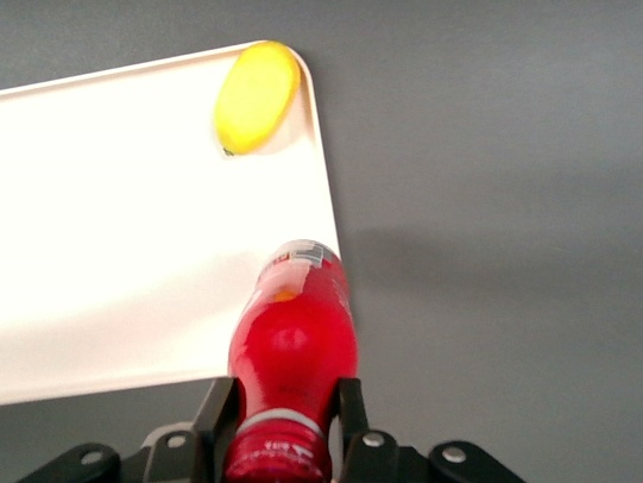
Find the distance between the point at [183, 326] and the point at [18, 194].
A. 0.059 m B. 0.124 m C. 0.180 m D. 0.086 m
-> C
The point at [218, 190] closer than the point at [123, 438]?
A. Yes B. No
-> A
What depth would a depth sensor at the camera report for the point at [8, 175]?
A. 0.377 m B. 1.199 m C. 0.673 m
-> A
